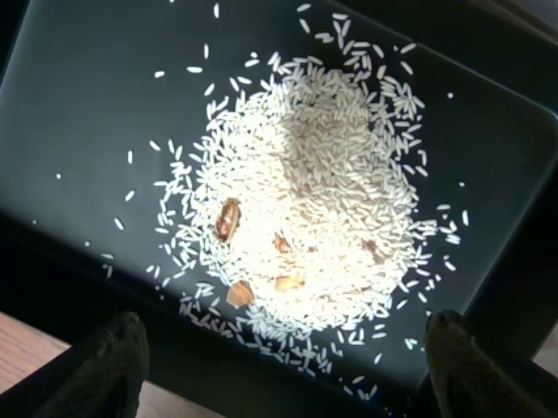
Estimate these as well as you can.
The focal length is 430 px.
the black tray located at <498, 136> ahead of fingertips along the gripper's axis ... 0.11 meters
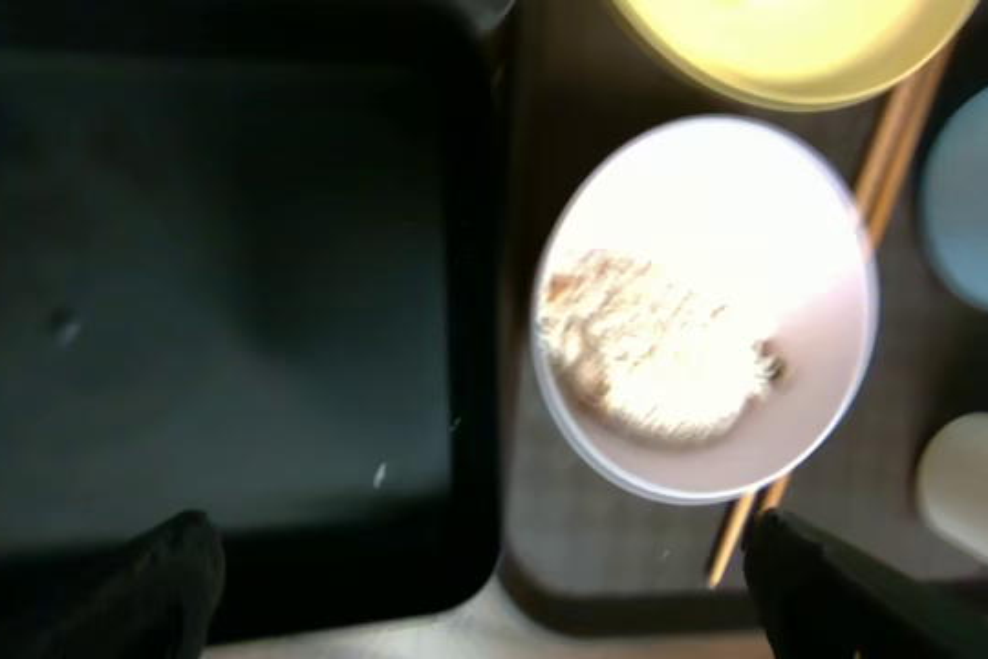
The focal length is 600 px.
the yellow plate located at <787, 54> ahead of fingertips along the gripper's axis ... 0.19 meters
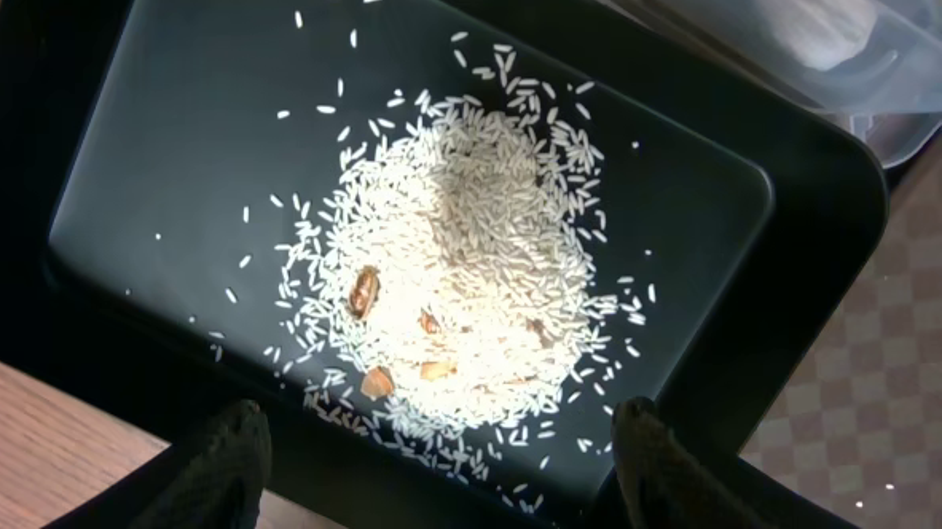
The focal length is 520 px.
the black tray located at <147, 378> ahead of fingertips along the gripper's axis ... 0.08 meters
